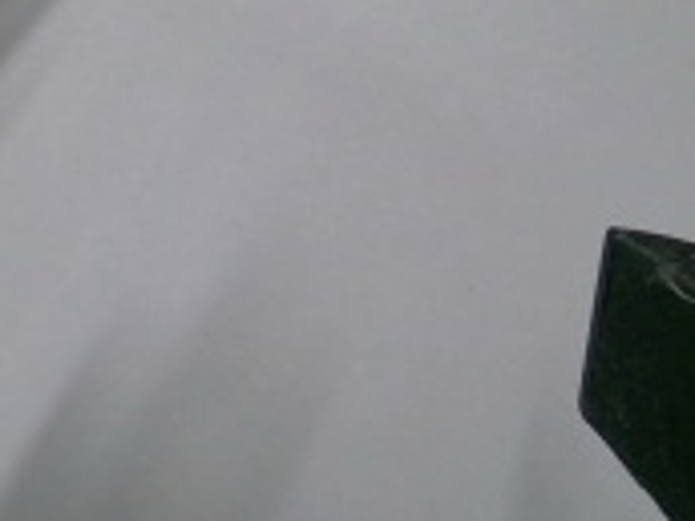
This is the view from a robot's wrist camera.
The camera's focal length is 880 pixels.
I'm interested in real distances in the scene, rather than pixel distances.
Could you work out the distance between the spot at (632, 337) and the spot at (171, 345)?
approximately 0.075 m
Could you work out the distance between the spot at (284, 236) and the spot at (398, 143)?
approximately 0.034 m
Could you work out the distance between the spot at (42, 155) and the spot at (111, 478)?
approximately 0.061 m
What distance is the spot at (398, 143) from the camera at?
approximately 0.181 m
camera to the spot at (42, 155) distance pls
approximately 0.154 m
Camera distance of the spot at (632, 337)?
approximately 0.100 m
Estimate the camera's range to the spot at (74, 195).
approximately 0.153 m
